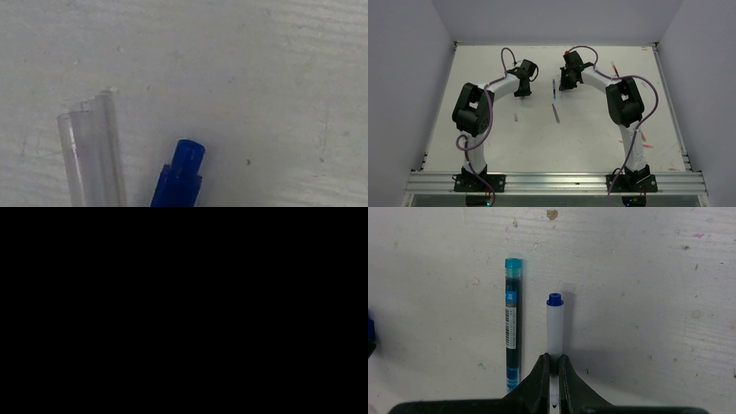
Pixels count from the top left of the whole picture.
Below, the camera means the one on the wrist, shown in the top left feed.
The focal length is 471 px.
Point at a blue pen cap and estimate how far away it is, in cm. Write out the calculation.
Pixel: (173, 196)
Endpoints: (156, 187), (195, 200)
Size in pixels = √((195 − 156)² + (200 − 187)²) = 41 px
Real size ≈ 1.3 cm
Depth = focal length × real size / size in pixels = 471 × 1.3 / 41 = 14.9 cm
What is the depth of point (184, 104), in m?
0.14
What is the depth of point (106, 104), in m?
0.15
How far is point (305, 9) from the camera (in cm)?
13.5
